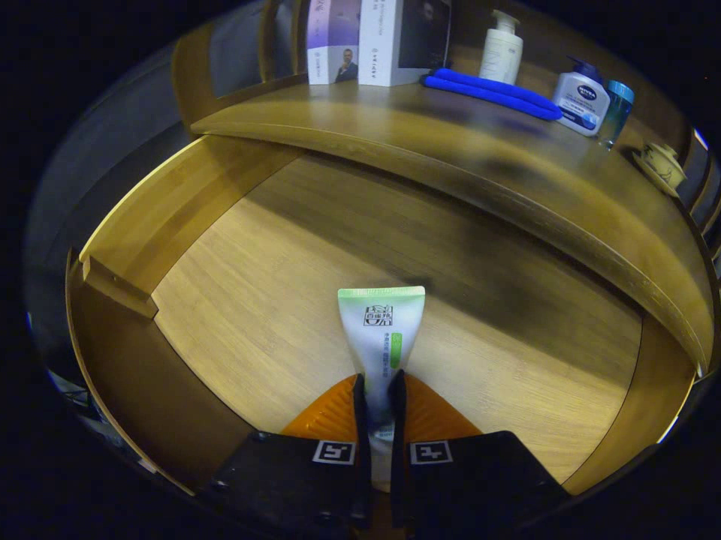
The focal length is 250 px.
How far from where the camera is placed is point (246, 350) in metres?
0.15

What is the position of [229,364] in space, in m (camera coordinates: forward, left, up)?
(0.148, 0.097, -0.076)

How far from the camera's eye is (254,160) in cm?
22.7

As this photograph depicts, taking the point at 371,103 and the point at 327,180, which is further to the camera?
the point at 327,180

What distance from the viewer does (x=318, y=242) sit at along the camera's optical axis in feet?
0.66

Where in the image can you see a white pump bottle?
(501, 48)

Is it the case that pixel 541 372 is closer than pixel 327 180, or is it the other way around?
pixel 541 372

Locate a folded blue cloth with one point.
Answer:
(491,93)

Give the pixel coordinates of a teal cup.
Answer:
(616, 109)

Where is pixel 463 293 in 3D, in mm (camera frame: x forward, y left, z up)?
(169, -75, -20)

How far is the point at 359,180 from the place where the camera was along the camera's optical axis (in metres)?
0.24

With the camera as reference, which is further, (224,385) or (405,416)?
(224,385)

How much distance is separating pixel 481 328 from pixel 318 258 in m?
0.14

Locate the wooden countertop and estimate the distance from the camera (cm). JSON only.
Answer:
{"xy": [424, 142], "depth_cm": 9.6}

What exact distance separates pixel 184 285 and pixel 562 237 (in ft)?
0.88

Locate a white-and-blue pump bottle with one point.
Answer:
[580,101]

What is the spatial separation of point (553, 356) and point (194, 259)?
12.90 inches

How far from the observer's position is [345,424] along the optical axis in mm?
81

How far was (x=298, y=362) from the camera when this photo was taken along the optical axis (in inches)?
5.85

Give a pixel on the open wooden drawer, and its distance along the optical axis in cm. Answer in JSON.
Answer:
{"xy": [252, 300], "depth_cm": 17.5}

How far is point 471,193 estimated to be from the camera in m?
0.08

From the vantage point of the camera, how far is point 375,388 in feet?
0.40

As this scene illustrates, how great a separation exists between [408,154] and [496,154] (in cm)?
4.4
